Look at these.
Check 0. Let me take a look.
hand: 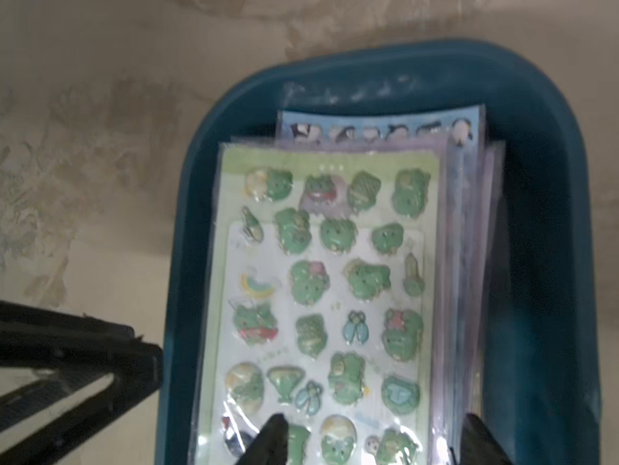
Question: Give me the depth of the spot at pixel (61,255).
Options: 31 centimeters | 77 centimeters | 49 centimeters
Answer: 31 centimeters

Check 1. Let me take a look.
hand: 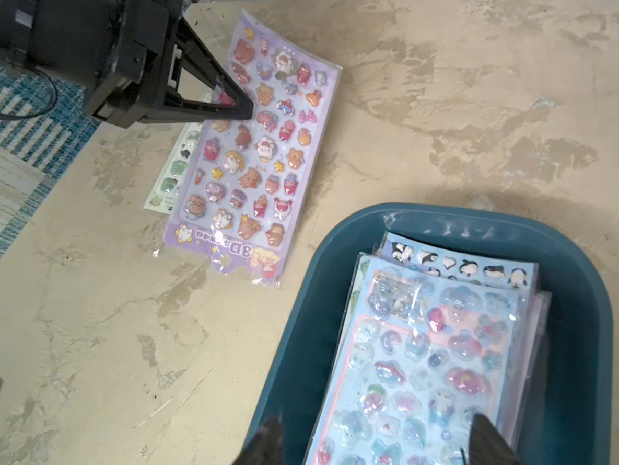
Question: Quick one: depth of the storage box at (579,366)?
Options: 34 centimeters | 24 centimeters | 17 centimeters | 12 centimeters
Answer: 17 centimeters

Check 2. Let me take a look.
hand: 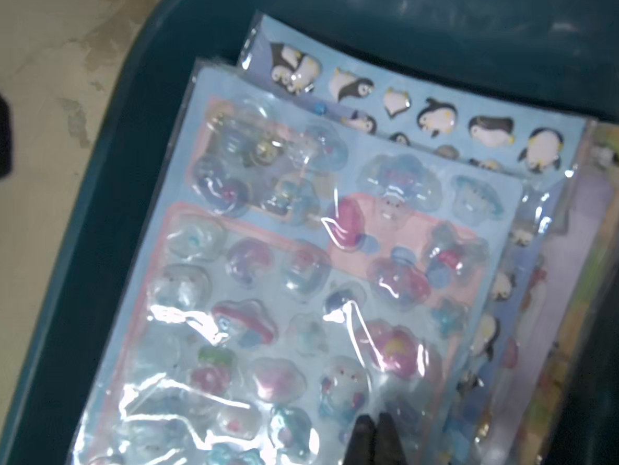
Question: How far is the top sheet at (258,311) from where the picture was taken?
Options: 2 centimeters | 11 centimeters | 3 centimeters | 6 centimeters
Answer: 11 centimeters

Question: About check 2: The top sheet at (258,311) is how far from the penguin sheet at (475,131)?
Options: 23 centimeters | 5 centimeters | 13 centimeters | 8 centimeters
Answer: 8 centimeters

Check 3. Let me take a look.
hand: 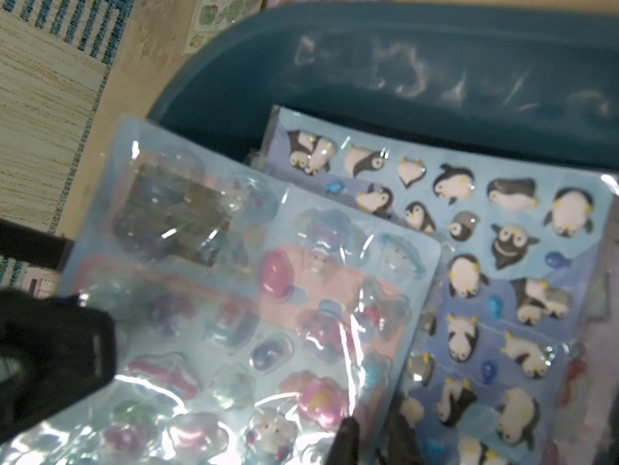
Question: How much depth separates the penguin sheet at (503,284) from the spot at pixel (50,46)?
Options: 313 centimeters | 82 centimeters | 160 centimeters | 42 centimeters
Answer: 42 centimeters

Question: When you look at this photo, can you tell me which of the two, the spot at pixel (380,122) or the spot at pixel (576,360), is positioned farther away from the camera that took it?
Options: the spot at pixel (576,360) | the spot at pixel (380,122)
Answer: the spot at pixel (380,122)

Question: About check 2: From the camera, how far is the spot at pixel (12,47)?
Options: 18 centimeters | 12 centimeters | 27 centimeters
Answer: 27 centimeters

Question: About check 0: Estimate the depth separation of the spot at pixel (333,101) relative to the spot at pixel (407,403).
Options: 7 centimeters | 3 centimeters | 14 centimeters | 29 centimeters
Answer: 3 centimeters

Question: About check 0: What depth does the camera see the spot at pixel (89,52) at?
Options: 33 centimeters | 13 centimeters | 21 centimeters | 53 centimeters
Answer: 33 centimeters

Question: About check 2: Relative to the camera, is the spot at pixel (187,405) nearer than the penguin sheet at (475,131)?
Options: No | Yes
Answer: No

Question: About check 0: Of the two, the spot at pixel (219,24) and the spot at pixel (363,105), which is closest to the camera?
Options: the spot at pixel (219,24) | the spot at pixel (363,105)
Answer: the spot at pixel (363,105)

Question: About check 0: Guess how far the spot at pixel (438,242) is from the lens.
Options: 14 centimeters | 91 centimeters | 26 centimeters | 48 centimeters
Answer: 14 centimeters

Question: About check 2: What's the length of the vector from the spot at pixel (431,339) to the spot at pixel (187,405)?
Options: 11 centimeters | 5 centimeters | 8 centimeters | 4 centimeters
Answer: 8 centimeters

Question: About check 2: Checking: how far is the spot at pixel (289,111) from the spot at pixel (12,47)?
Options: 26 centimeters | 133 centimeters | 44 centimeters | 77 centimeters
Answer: 26 centimeters

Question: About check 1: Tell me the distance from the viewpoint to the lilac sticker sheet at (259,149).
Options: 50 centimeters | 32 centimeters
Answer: 32 centimeters

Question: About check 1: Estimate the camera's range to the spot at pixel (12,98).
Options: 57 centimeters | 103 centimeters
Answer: 57 centimeters

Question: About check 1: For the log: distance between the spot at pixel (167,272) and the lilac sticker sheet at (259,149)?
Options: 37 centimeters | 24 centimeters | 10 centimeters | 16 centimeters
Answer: 16 centimeters

